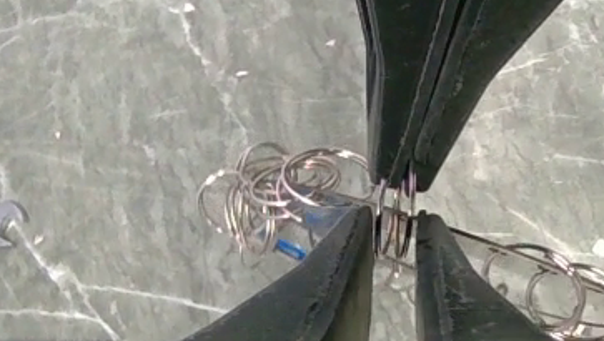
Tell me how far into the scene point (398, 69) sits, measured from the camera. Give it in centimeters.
Depth: 11.8 cm.
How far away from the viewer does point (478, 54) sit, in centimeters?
Around 11.4 cm.
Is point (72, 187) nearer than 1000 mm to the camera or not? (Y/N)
Y
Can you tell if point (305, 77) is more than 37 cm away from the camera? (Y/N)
Y
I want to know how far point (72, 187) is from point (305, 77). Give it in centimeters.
Roughly 18.9 cm.
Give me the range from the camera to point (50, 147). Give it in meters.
Depth: 0.561 m.
